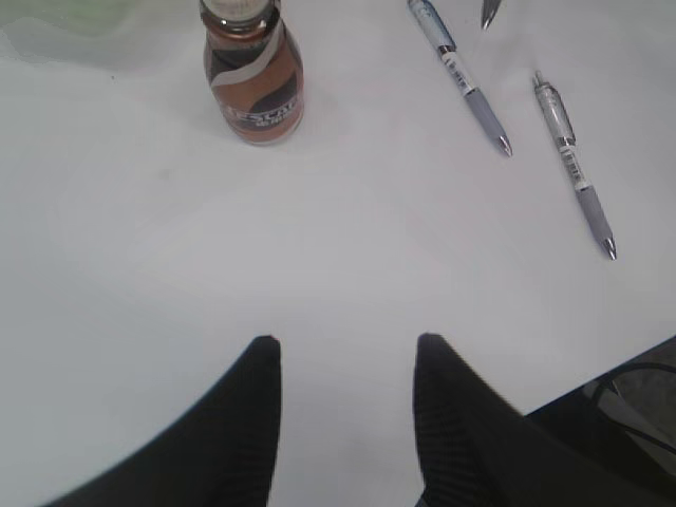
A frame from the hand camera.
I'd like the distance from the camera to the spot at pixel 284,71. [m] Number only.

0.291

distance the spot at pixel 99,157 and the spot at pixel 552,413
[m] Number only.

0.375

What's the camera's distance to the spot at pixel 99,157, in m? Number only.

0.371

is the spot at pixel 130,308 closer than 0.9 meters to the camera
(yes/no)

Yes

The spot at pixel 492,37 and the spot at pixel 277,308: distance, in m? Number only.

0.261

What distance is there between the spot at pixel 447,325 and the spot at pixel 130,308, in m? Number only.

0.221

